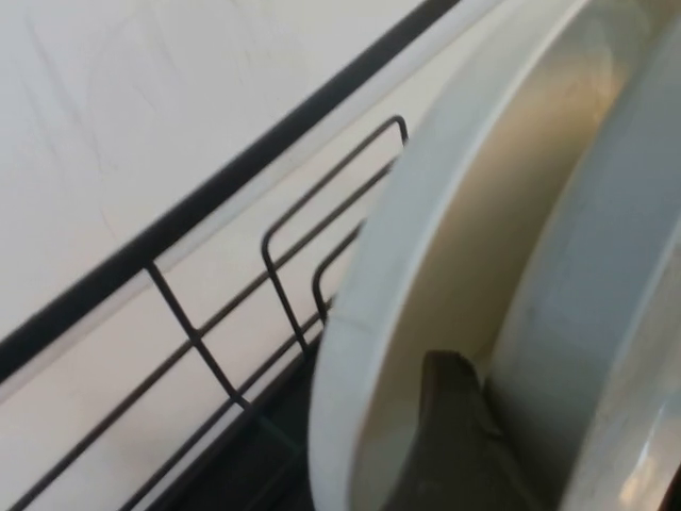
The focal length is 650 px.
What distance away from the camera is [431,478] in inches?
2.95

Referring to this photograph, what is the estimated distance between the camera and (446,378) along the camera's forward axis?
0.101m

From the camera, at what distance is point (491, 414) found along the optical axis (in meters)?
0.094

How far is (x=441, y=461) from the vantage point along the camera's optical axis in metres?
0.079

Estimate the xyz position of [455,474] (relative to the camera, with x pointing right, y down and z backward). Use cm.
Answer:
(1.3, 2.5, -7.6)

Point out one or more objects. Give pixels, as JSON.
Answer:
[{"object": "plate", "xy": [607, 278]}]

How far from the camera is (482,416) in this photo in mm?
90

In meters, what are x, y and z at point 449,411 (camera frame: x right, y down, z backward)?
(0.015, 0.021, -0.091)

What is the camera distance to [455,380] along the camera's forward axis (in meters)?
0.100

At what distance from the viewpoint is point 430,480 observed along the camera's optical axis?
7.5 cm

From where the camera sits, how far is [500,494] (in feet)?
0.235
